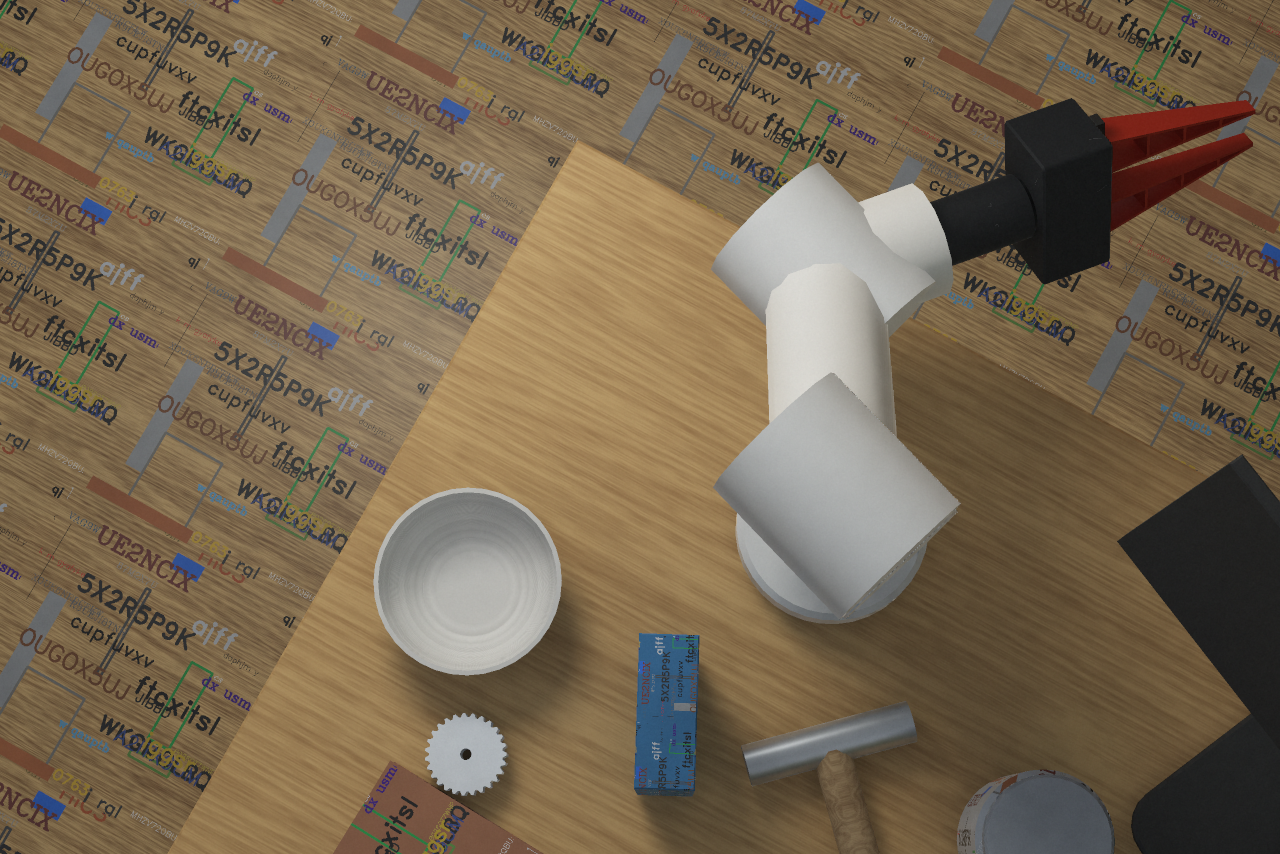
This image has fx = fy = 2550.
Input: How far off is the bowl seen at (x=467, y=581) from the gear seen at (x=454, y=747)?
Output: It comes to 0.11 metres.
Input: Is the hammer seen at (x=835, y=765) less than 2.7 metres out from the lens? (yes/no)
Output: yes
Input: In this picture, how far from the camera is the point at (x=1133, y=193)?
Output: I'd estimate 1.60 metres.
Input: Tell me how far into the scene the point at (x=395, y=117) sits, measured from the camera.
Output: Its depth is about 2.40 metres.
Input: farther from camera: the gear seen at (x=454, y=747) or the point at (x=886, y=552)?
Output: The gear seen at (x=454, y=747) lies farther out.
